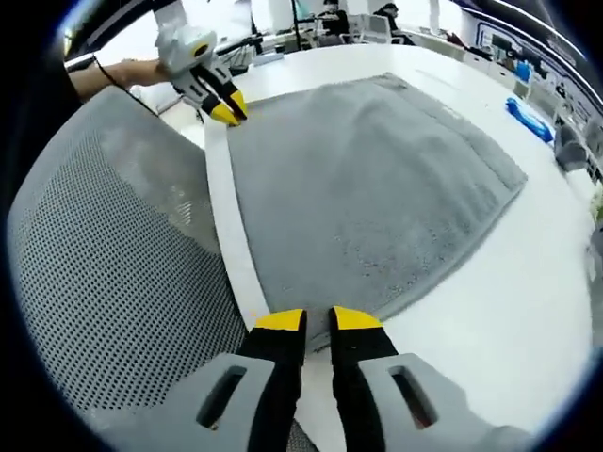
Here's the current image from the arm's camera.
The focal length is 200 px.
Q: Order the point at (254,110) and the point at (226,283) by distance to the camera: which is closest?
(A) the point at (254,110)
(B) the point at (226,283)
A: B
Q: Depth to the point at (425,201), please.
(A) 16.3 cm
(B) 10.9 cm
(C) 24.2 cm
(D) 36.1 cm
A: A
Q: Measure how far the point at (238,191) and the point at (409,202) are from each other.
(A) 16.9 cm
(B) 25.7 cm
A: A
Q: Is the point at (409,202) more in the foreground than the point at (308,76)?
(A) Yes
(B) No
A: A
